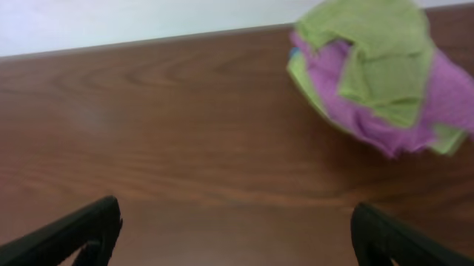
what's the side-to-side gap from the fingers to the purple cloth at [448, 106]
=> 9.4 inches right
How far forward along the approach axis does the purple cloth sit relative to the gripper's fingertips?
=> 7.2 inches
